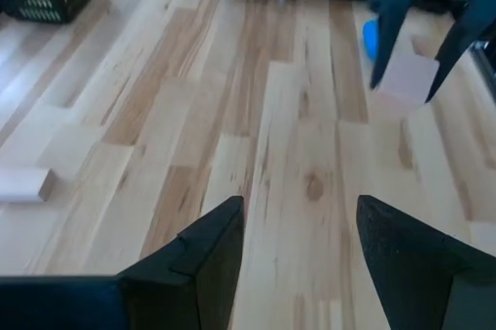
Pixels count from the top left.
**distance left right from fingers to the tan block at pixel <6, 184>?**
left by 261 mm

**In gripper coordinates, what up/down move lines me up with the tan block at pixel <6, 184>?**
down by 68 mm

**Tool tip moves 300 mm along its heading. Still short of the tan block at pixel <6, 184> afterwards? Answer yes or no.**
no

